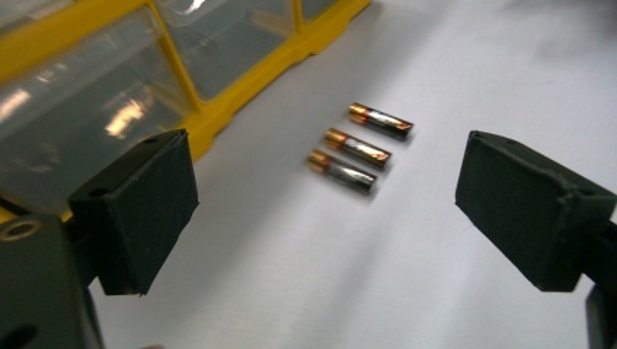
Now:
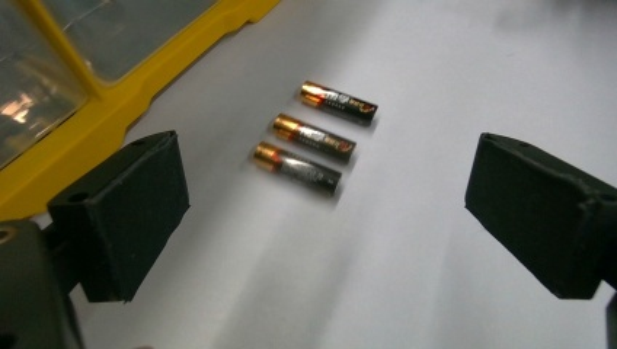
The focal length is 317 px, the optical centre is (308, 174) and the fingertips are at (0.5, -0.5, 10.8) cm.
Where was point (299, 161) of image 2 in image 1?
[342, 165]
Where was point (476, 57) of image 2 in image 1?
[513, 84]
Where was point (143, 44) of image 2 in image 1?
[231, 72]
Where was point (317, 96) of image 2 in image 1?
[362, 115]
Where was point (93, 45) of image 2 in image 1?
[197, 73]
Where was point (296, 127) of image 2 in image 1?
[343, 139]
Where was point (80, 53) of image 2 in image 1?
[189, 79]
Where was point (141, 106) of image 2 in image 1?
[225, 119]
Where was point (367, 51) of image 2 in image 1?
[410, 78]
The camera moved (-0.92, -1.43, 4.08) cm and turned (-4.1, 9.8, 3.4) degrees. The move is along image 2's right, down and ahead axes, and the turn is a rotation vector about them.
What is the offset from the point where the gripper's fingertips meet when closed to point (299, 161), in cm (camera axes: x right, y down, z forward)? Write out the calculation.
Same point in image 1: (342, 165)
Lens distortion: small
Corrected for the turn = (342, 165) rotated by (4.1, -9.8, -3.4) degrees = (286, 142)
Shift in y = 142 - 161 = -19 px
Pixels from centre = 142 - 174 = -32 px
Depth = (focal length * move down - pixels from centre * move ahead) / shift = (317 * (-1.43) - (-32) * 4.08) / (-19) = (-453.31 - (-130.56)) / (-19) = -322.75 / (-19) = 17.0 cm
Right of the camera = (x - centre x) * depth / focal length = (299 - 308) * 17.0 / 317 = -0.5 cm
Down from the camera = (y - centre y) * depth / focal length = (161 - 174) * 17.0 / 317 = -0.7 cm
From the fingertips = (right, down, depth) - fingertips = (-0.5, -0.7, 17.0) - (0.5, -0.5, 10.8) = (-1.0, -0.2, 6.2) cm
Would closing now pinch that exact spot? no
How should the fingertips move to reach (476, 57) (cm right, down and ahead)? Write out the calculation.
Same point in image 1: (513, 84)
Lens distortion: small
Corrected for the turn = (513, 84) rotated by (4.1, -9.8, -3.4) degrees = (441, 58)
Shift in x = 441 - 476 = -35 px
Pixels from centre = 441 - 308 = 133 px
Depth = (focal length * move right - pixels from centre * move ahead) / shift = (317 * (-0.92) - 133 * 4.08) / (-35) = (-291.64 - 542.64) / (-35) = -834.28 / (-35) = 23.8 cm
Right of the camera ~ 12.7 cm
Down from the camera ~ -8.9 cm
From the fingertips = (right, down, depth) - fingertips = (12.7, -8.9, 23.8) - (0.5, -0.5, 10.8) = (12.2, -8.4, 13.0) cm
Would closing now pinch that exact spot? no
